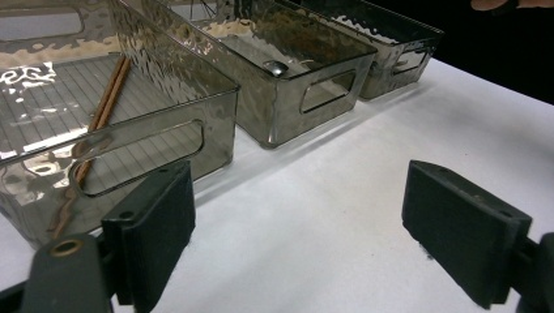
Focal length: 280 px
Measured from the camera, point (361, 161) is 0.284 m away.
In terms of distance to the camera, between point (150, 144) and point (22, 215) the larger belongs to point (150, 144).
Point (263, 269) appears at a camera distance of 0.186 m.
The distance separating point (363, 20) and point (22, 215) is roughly 0.520 m.
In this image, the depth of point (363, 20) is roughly 0.489 m.
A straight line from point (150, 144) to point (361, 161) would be 0.201 m long.
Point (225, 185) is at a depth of 0.234 m.
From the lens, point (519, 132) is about 0.379 m away.
